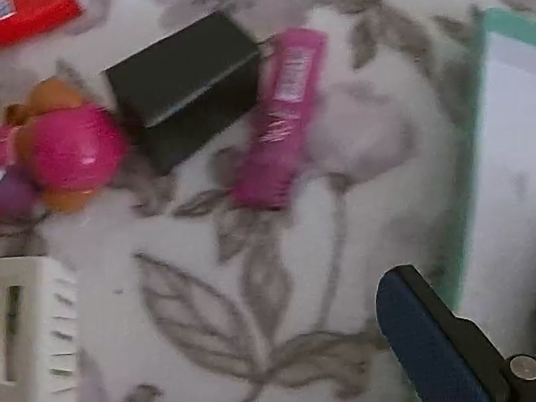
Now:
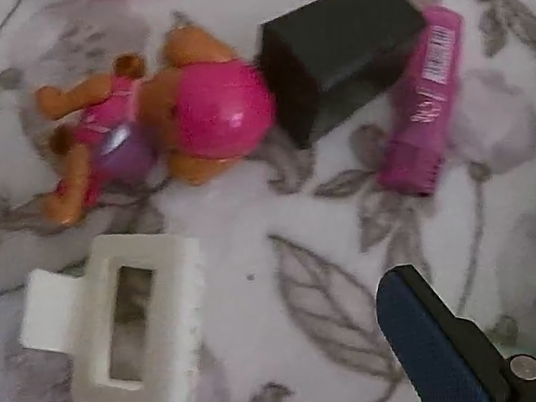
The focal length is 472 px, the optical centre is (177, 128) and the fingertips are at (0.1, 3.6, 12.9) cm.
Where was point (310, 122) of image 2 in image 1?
[156, 152]
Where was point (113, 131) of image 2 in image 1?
out of view
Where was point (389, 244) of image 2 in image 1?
[246, 257]
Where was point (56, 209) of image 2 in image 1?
out of view
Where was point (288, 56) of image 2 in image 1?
[127, 97]
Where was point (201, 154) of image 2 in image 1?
[65, 187]
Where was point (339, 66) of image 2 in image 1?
[173, 102]
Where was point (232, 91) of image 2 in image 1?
[86, 130]
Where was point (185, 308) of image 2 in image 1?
[45, 318]
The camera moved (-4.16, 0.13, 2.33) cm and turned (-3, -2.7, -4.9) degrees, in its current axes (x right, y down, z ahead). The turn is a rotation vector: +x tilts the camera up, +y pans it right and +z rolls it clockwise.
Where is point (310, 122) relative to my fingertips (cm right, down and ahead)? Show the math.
In image 1: (156, 152)
Lens distortion: small
Without the rotation = (156, 152) rotated by (3, 2.7, 4.9) degrees = (177, 126)
Parallax in x = 177 − 310 = -133 px
Pixels from centre = 177 − 177 = 0 px
Depth = (focal length × move right − pixels from centre × move ahead) ÷ parallax = (472 × (-4.16) − 0 × 2.33) ÷ (-133) = (-1963.52 − 0) ÷ (-133) = -1963.52 ÷ (-133) = 14.8 cm
Right of the camera = (x − centre x) × depth ÷ focal length = (310 − 177) × 14.8 ÷ 472 = 4.2 cm
Down from the camera = (y − centre y) × depth ÷ focal length = (122 − 128) × 14.8 ÷ 472 = -0.2 cm
Offset = (right, down, depth) − fingertips = (4.2, -0.2, 14.8) − (0.1, 3.6, 12.9) = (4.1, -3.8, 1.9) cm
Would closing now pinch that exact spot? no
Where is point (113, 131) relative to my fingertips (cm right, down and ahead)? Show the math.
In image 1: out of view, so can't triangulate
Depth ≈ 14.6 cm
Right of the camera = (x − centre x) × depth ÷ focal length = (113 − 177) × 14.6 ÷ 472 = -2.0 cm
Down from the camera = (y − centre y) × depth ÷ focal length = (131 − 128) × 14.6 ÷ 472 = 0.1 cm
Offset = (right, down, depth) − fingertips = (-2.0, 0.1, 14.6) − (0.1, 3.6, 12.9) = (-2.1, -3.5, 1.7) cm
Would closing now pinch that exact spot? no
